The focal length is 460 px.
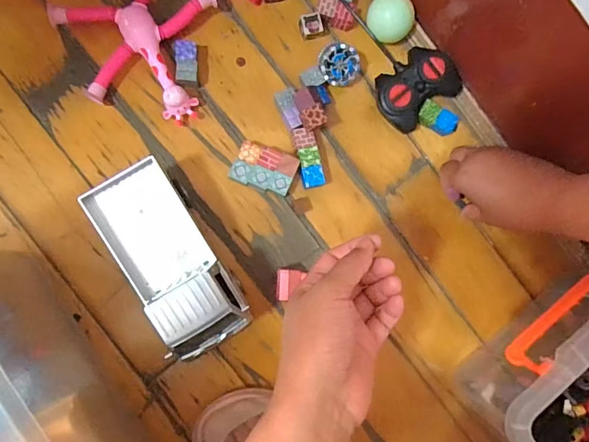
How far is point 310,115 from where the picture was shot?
45.9 cm

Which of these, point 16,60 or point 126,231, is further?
point 16,60

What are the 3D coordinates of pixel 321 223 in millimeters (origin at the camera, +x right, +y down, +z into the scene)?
(29, 2, 491)

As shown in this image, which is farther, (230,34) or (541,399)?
(230,34)

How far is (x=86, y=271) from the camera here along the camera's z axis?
1.514ft

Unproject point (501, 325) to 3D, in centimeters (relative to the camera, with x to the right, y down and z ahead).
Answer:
(22.8, 11.5, 50.9)

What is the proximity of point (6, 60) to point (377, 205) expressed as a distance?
0.412 m

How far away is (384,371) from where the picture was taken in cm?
49.4

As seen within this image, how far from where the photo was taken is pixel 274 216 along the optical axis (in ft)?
1.593

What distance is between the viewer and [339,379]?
0.265 m

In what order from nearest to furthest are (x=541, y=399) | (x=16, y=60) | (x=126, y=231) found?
1. (x=541, y=399)
2. (x=126, y=231)
3. (x=16, y=60)

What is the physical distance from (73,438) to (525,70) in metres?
0.528

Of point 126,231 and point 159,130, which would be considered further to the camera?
point 159,130

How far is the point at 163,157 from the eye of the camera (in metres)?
0.479

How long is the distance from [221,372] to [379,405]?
17.2cm

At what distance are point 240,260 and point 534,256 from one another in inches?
12.76

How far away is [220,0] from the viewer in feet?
1.631

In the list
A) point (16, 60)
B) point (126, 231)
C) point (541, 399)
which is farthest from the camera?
point (16, 60)

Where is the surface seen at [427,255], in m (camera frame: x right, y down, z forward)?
(0.146, 0.037, 0.506)

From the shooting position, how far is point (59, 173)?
464 millimetres

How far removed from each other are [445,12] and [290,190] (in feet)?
0.834

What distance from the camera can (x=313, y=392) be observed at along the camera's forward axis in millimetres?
256

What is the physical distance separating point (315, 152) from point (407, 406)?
287 millimetres
